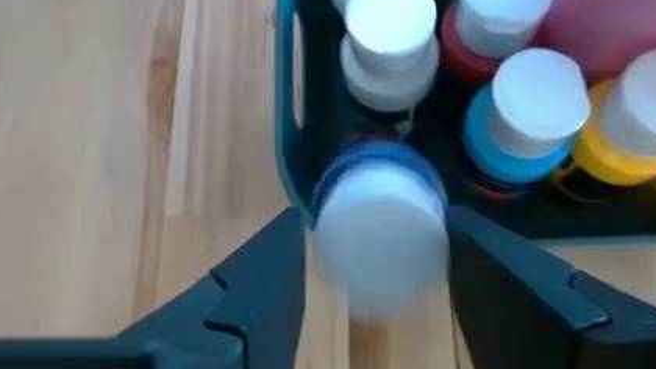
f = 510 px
To touch the blue bottle @ (x=375, y=214), the robot must shift its gripper 0.3 centimeters left, 0.8 centimeters up and 1.0 centimeters back.
